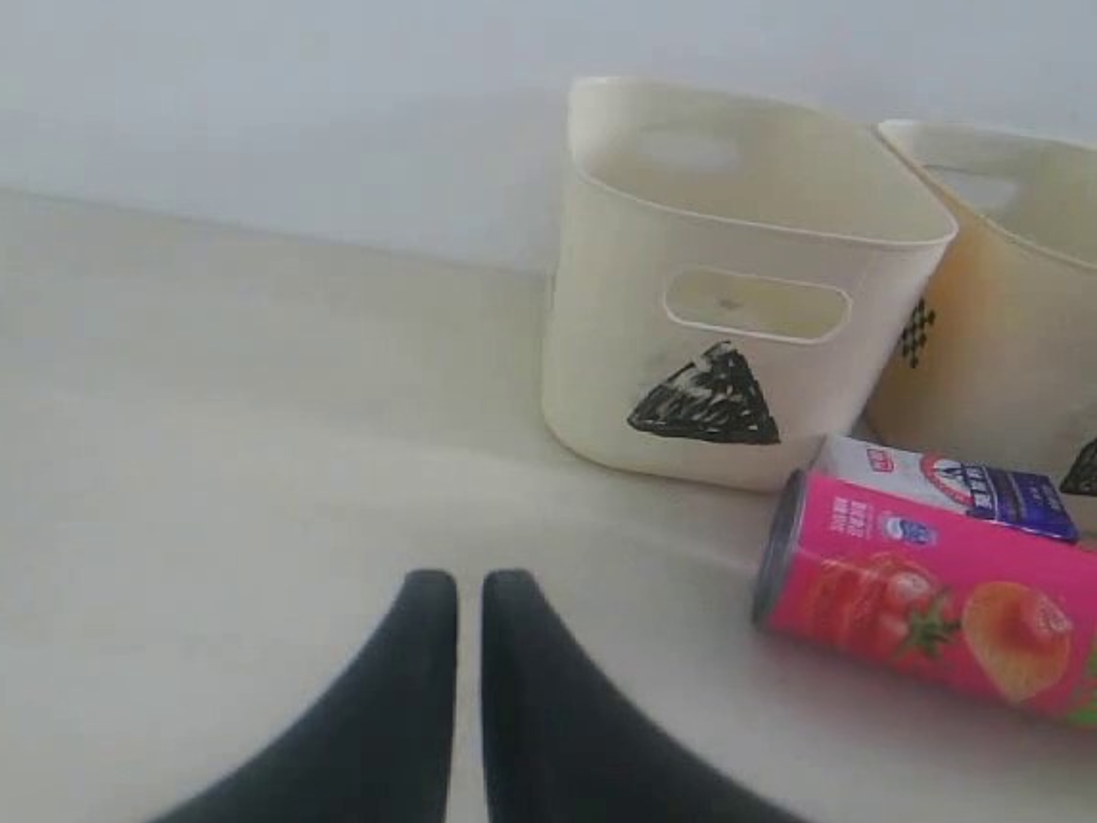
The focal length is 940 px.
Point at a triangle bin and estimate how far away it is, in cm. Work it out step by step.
Pixel: (637, 327)
Opposite edges: (556, 262), (905, 317)
Apparent size = √((905 − 556)² + (317 − 262)²) = 353 px
Actual size ≈ 15.6 cm
Distance = focal length × actual size ÷ apparent size = 940 × 15.6 ÷ 353 = 41.5 cm
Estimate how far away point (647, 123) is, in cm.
60.5
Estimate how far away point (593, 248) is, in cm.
41.6
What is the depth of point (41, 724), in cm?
30.6
